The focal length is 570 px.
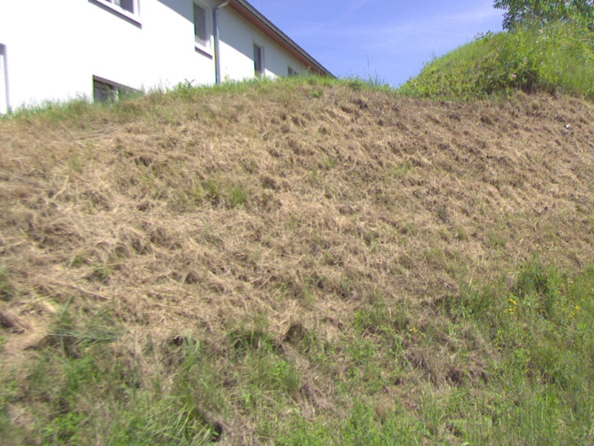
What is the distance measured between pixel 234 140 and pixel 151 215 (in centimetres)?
141

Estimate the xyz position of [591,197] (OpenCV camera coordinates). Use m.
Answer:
(3.80, -0.32, 6.94)

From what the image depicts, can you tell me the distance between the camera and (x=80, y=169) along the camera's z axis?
4553mm

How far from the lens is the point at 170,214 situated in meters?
4.37

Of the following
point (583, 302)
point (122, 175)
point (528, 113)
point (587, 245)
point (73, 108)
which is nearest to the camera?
point (122, 175)

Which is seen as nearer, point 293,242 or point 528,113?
point 293,242

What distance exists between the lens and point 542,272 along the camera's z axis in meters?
4.86

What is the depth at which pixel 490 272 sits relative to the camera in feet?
16.0

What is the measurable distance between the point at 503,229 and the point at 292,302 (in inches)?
106

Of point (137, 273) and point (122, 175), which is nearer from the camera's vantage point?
point (137, 273)

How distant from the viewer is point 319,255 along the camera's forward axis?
4.55 m

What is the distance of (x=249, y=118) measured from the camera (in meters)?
5.96

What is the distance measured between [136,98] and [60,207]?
2.12 metres

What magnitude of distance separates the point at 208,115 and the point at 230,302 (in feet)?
8.21

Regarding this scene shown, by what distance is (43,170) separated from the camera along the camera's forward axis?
445cm

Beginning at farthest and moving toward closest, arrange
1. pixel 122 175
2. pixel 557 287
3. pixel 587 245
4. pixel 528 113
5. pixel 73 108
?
pixel 528 113 → pixel 587 245 → pixel 73 108 → pixel 122 175 → pixel 557 287

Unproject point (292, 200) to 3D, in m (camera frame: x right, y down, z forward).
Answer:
(-0.02, -0.18, 4.94)

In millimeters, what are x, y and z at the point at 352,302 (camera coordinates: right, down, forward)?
(415, 561, 4204)

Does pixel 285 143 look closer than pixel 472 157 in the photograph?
Yes

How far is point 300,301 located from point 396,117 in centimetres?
355

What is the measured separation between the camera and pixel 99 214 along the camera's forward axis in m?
4.14

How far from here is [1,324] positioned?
3223 mm

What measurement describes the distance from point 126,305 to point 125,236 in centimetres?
60
